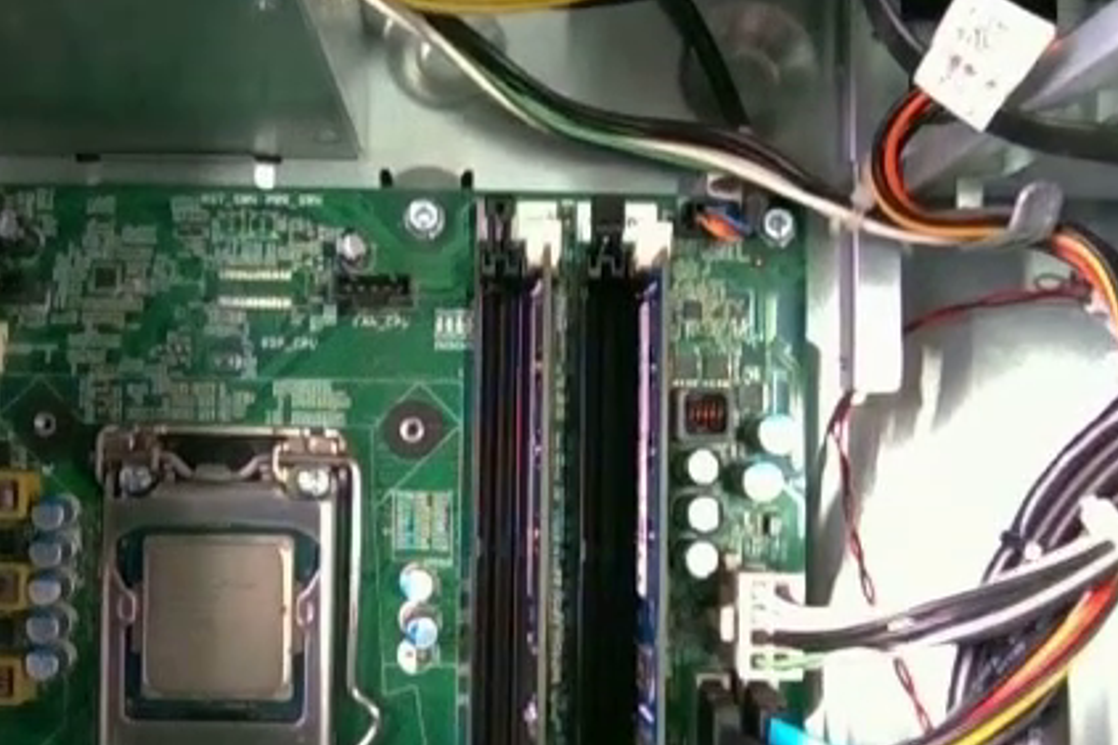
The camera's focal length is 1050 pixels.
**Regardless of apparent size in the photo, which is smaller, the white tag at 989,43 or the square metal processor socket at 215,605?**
white tag

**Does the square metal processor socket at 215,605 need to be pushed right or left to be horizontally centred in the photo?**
right

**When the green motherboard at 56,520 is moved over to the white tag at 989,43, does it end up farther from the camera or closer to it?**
closer

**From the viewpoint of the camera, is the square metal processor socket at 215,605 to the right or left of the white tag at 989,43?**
left

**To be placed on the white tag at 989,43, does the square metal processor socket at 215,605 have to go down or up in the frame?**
up

